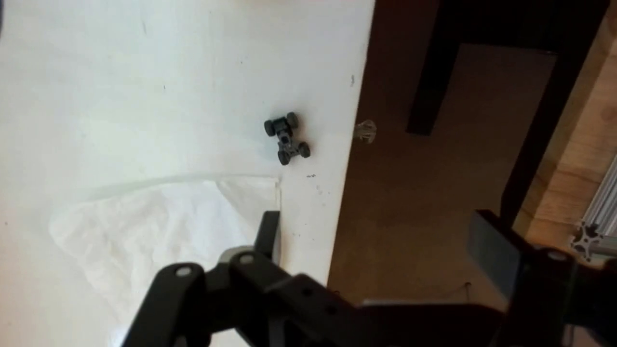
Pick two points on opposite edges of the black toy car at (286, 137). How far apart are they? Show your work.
True size: about 3.2 cm
Edges: (279, 118), (293, 156)
Size in pixels = sqrt((293 - 279)^2 + (156 - 118)^2) = 40 px
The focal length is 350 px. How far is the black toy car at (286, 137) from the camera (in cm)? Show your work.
Distance = focal length * true size / size in pixels = 350 * 3.2 / 40 = 28.0 cm
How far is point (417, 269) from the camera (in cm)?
120.5
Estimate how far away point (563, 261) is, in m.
0.11
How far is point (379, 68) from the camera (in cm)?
94.2
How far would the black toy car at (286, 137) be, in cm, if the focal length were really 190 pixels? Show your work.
Distance = focal length * true size / size in pixels = 190 * 3.2 / 40 = 15.2 cm
